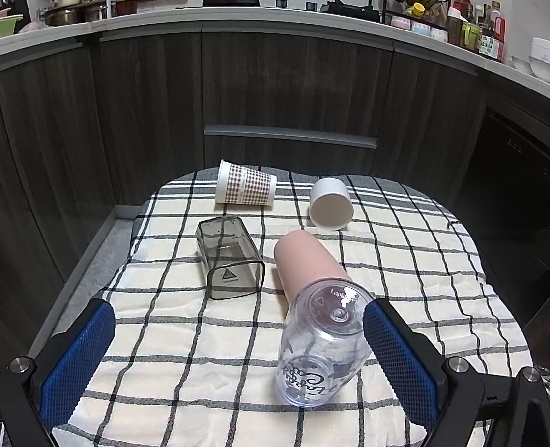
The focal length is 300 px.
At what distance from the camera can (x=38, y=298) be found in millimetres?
623

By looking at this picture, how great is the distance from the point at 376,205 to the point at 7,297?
33.48 inches

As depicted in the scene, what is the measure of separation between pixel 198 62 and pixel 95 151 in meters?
0.478

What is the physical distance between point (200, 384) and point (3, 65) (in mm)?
735

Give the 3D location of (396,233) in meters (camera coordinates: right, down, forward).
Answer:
(0.207, 0.017, 0.482)

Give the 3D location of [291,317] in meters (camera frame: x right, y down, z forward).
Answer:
(0.012, 0.065, 0.202)

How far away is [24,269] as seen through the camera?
0.567m

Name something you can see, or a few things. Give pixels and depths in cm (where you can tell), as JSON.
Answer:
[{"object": "smoky square cup", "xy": [227, 263], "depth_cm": 31.6}, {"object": "checked paper cup", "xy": [245, 190], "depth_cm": 47.1}, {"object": "pink cup", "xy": [306, 266], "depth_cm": 31.6}, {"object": "checked cloth", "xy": [192, 374], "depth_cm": 26.4}, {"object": "counter", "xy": [142, 21], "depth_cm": 68.9}, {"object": "clear printed cup", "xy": [321, 344]}]

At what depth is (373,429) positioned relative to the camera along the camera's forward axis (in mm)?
230

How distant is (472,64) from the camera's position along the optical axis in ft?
2.559

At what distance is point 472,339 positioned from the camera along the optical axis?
313 mm

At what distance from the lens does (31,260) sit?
0.596 m

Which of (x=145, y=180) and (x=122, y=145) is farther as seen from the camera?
(x=145, y=180)

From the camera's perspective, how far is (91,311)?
8.7 centimetres

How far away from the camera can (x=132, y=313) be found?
0.309 meters

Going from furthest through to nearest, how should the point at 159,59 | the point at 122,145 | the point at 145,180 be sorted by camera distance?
the point at 145,180 > the point at 122,145 > the point at 159,59

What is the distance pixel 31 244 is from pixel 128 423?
64.4 centimetres

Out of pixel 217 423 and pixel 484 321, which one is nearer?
pixel 217 423
